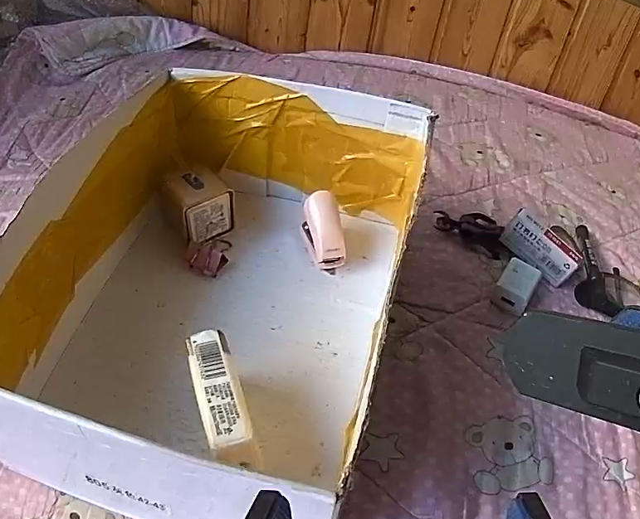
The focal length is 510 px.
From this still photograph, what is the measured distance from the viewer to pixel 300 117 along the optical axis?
40.9 cm

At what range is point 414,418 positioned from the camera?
1.041ft

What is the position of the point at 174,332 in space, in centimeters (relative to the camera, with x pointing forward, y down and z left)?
(35.8, 4.9, 10.6)

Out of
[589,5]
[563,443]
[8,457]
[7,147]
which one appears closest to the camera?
[8,457]

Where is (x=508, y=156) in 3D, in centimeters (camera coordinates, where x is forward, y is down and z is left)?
(57.7, -13.1, -21.9)

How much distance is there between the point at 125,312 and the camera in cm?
36.8

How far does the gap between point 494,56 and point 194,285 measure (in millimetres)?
560

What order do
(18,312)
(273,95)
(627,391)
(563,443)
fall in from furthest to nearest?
(273,95)
(563,443)
(18,312)
(627,391)

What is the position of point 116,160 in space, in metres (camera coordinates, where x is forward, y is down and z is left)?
(0.370, -0.082, 0.157)

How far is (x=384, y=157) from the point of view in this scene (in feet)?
1.352

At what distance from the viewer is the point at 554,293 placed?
1.361 feet

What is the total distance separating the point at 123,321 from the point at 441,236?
278 mm

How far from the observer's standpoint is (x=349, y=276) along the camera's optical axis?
407 millimetres

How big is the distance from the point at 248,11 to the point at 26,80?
0.337 m

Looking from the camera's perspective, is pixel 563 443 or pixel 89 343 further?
pixel 89 343

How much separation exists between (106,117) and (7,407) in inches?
9.02

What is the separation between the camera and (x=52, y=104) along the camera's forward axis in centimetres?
57.9

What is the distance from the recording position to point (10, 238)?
0.864ft

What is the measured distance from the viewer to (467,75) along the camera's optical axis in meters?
0.708

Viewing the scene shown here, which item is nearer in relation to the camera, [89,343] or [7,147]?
[89,343]

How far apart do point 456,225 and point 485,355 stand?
5.44 inches

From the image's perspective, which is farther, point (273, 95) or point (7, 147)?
point (7, 147)

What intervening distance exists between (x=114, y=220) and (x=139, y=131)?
0.241 feet
